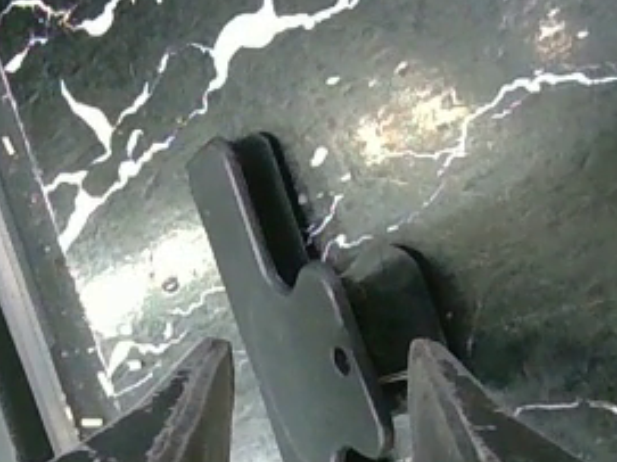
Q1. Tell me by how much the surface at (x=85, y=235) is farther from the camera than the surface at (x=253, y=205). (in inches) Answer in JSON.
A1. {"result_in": 1.4}

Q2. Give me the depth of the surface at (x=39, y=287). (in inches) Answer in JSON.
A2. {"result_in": 9.5}

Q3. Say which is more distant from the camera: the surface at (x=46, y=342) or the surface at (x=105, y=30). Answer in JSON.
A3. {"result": "surface at (x=46, y=342)"}

